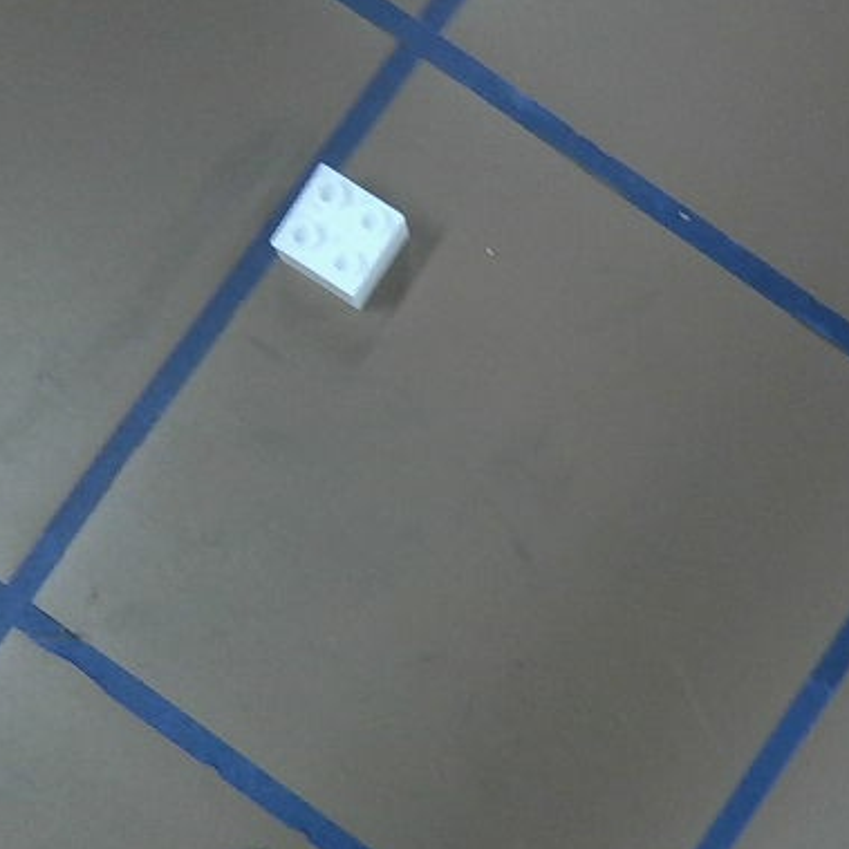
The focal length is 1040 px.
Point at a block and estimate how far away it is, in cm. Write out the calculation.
Location: (339, 234)
Edges: (293, 205), (388, 266)
Size in the image = √((388 − 293)² + (266 − 205)²) = 113 px
Actual size ≈ 3.6 cm
Distance = focal length × actual size / size in the image = 1040 × 3.6 / 113 = 33.1 cm
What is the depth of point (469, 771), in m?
0.35
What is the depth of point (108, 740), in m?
0.35
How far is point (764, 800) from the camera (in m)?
0.35
